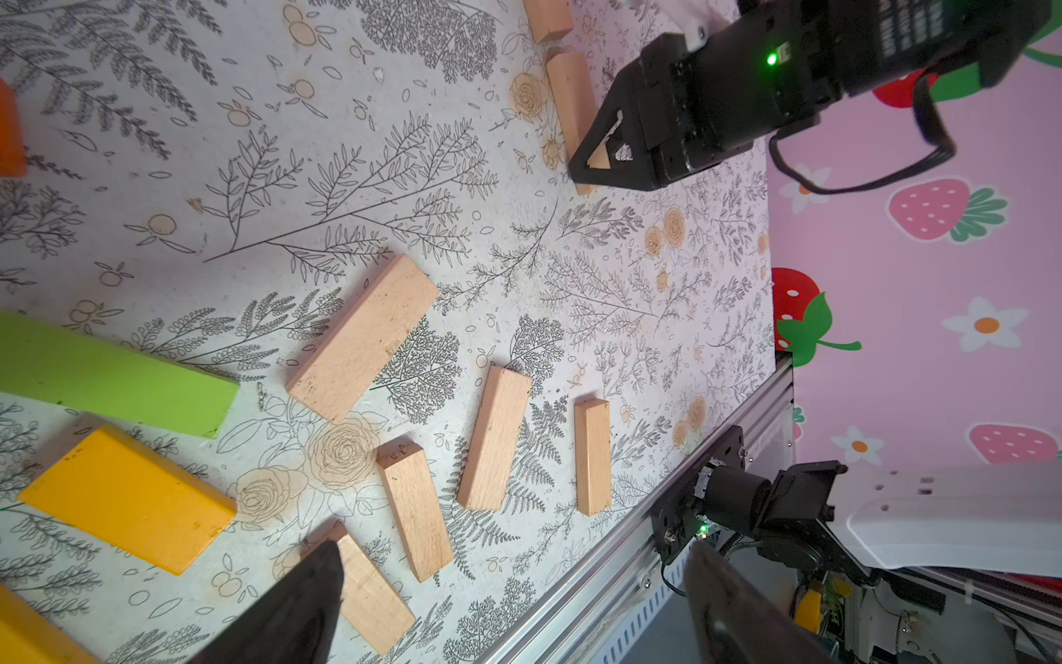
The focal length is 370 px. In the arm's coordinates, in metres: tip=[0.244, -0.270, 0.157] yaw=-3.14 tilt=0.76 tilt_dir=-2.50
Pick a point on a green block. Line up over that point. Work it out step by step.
Green block: at (171, 395)
Going straight down, the gripper lands at: (361, 431)
Gap right in the image ≈ -0.078 m
Gap up in the image ≈ 0.029 m
Image right, in the arm's axes = (cos(yaw), sin(yaw)) = (cos(-3.14), sin(-3.14)) = (-1.000, -0.002)
Image up, in the arm's axes = (-sin(yaw), cos(yaw)) = (0.002, -1.000)
Move = gap right · image right + gap up · image up = -0.078 · (-1.000, -0.002) + 0.029 · (0.002, -1.000) = (0.078, -0.029) m
New position = tip + move = (0.244, -0.270) + (0.078, -0.029) = (0.322, -0.299) m
Length of the move = √(0.078² + (-0.029)²) = 0.083 m
Lined up before the move (within 0.02 m)? 0.083 ≥ 0.02, so no
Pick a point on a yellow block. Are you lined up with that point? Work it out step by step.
Yellow block: at (123, 494)
Going straight down, the gripper lands at: (361, 431)
Gap right in the image ≈ -0.093 m
Gap up in the image ≈ -0.005 m
Image right, in the arm's axes = (cos(yaw), sin(yaw)) = (cos(-3.14), sin(-3.14)) = (-1.000, -0.002)
Image up, in the arm's axes = (-sin(yaw), cos(yaw)) = (0.002, -1.000)
Move = gap right · image right + gap up · image up = -0.093 · (-1.000, -0.002) + (-0.005) · (0.002, -1.000) = (0.093, 0.005) m
New position = tip + move = (0.244, -0.270) + (0.093, 0.005) = (0.337, -0.265) m
Length of the move = √(0.093² + 0.005²) = 0.093 m
Lined up (within 0.02 m)? 0.093 ≥ 0.02, so no
